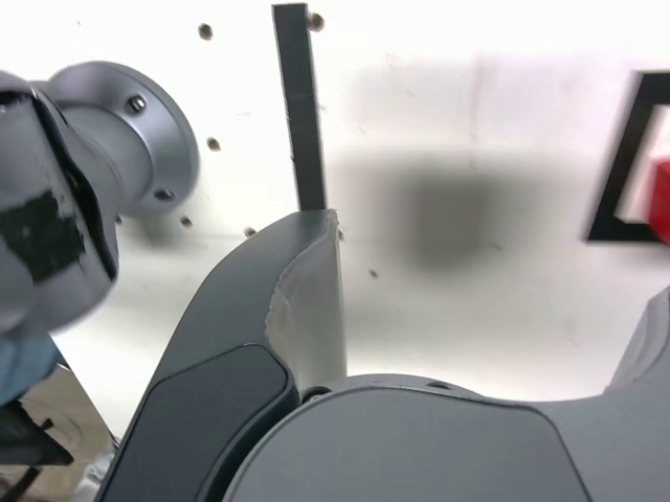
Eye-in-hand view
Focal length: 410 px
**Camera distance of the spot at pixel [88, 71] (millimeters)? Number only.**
243

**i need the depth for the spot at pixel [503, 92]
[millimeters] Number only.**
227

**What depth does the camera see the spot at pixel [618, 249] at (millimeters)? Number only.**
271

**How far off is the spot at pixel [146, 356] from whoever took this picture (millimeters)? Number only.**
414

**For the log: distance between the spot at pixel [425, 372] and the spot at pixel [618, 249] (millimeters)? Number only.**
181

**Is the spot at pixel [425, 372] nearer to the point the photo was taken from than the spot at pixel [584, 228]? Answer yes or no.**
No.

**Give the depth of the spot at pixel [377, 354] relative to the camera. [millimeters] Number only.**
361

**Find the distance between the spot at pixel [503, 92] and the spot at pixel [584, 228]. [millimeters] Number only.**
109

